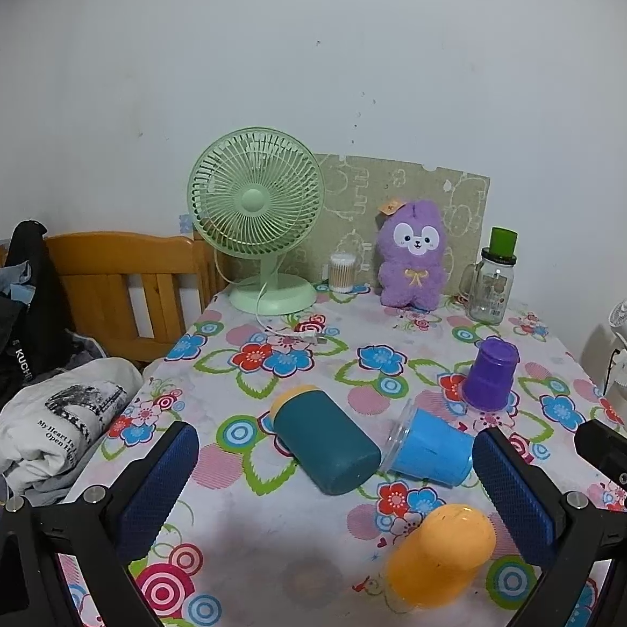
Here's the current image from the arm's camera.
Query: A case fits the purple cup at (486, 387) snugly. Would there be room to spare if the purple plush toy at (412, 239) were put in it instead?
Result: No.
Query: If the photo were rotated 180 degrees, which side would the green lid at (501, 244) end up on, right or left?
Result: Left.
